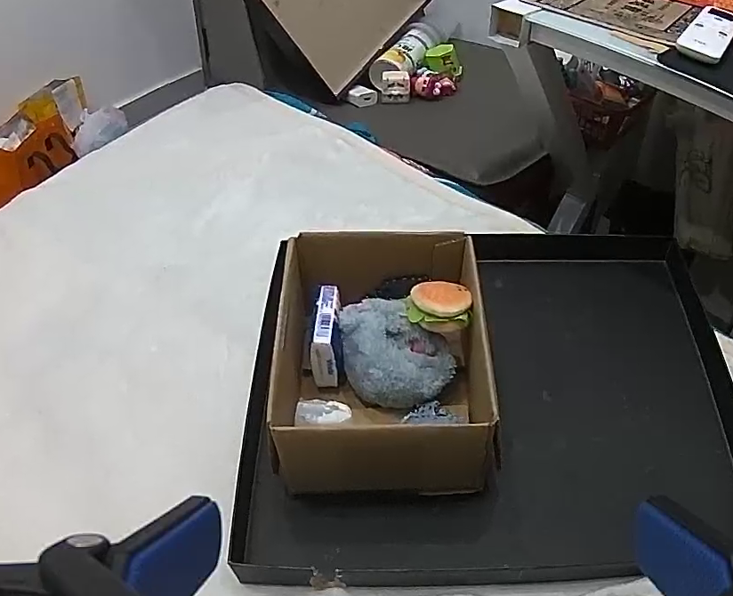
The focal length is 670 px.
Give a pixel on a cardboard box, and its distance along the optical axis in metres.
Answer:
(385, 459), 0.443 metres

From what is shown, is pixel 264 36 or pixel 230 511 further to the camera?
pixel 264 36

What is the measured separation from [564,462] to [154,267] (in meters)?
0.47

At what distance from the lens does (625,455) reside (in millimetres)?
500

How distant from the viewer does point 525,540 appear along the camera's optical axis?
17.96 inches

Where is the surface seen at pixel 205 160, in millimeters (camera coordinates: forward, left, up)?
(849, 214, 183)

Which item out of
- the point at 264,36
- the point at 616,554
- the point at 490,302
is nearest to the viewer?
the point at 616,554

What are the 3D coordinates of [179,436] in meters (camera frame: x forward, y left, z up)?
(0.540, 0.161, -0.115)

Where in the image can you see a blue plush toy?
[394,361]

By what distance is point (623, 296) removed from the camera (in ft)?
2.05

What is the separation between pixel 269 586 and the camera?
1.440 feet

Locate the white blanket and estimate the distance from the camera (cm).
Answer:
(20,321), 65.6 cm

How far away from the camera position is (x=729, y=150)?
794 mm

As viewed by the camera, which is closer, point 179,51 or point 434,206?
point 434,206

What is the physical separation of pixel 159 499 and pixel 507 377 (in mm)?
312

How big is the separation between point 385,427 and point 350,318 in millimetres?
135

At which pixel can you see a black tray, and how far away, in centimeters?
[616,481], 48.4 centimeters

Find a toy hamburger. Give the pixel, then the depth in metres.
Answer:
(438, 305), 0.496 metres

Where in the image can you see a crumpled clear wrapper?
[322,412]

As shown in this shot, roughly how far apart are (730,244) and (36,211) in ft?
3.19

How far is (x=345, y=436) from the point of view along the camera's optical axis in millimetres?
426

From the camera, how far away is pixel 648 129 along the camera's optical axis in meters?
1.06

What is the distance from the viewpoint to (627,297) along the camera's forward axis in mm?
625
